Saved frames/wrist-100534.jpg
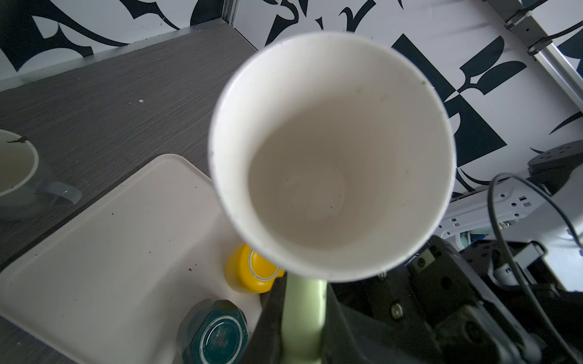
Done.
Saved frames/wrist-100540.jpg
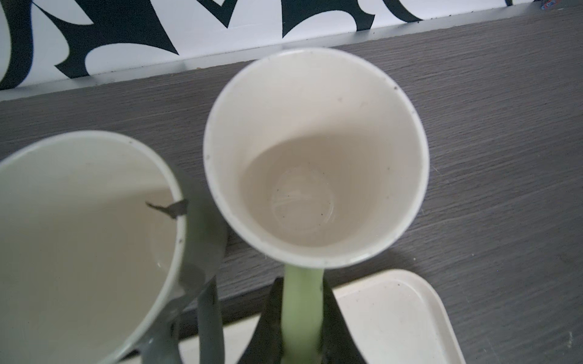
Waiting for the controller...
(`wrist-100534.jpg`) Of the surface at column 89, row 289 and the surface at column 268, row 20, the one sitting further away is the surface at column 268, row 20.
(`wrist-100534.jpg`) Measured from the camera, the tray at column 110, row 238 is 30.7cm away.
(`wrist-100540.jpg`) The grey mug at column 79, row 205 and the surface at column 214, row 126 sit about 8.5cm from each other.
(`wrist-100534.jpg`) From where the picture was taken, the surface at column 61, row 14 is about 36.1cm away.
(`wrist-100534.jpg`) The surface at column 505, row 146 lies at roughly 59.5cm from the camera.
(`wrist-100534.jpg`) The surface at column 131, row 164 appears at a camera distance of 36.6cm.
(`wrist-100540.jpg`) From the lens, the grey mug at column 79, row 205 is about 9.8cm away.
